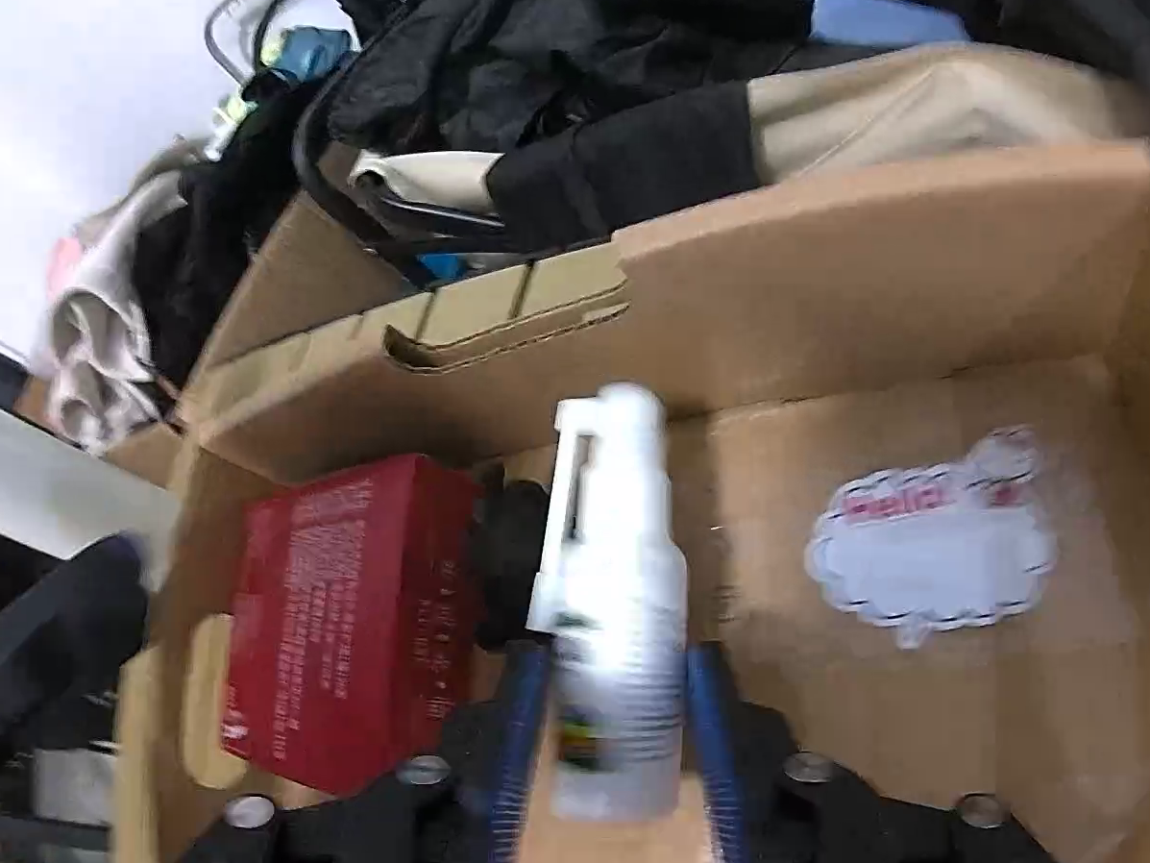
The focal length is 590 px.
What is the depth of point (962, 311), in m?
0.113
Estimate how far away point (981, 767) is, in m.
0.105
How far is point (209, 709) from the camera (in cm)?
18.3
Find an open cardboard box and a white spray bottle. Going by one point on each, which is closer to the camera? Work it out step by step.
Open cardboard box: pixel (915, 238), depth ≈ 9.8 cm
White spray bottle: pixel (618, 582), depth ≈ 12.5 cm
Compare the depths: 9.8 < 12.5
Answer: open cardboard box
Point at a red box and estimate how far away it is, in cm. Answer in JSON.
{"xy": [349, 613], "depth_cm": 15.9}
